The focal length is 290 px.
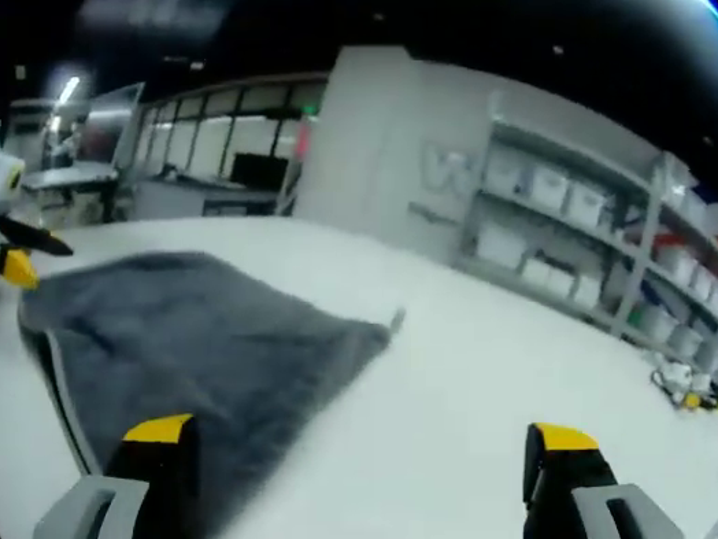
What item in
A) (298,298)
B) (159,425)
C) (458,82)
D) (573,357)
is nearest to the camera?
(159,425)

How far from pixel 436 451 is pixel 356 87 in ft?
10.58

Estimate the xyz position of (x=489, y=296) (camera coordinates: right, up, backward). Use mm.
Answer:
(386, -75, -795)

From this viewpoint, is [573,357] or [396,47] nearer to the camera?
[573,357]

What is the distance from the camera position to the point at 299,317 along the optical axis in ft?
1.11

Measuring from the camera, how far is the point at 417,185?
267.7 cm

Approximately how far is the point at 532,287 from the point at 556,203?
68.1cm

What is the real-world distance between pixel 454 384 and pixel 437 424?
0.267 ft

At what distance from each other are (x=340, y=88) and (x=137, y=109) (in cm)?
453.0

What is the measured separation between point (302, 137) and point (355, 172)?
65.5cm

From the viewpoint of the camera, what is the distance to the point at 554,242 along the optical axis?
2245mm

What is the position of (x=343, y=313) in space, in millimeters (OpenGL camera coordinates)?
(-22, -62, -409)

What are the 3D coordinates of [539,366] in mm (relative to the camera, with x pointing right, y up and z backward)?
(299, -154, -394)

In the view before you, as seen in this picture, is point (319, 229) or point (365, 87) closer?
point (319, 229)

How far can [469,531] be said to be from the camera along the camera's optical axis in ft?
0.39

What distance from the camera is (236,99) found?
12.645 feet

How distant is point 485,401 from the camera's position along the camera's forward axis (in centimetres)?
27.4

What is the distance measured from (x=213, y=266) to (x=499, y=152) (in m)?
2.64

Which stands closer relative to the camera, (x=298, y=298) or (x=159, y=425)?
(x=159, y=425)

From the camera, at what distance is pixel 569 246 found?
7.178 feet

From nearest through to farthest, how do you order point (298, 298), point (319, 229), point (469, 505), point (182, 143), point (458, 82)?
point (469, 505), point (298, 298), point (319, 229), point (458, 82), point (182, 143)

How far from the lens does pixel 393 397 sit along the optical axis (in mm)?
252

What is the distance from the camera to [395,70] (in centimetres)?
251.5
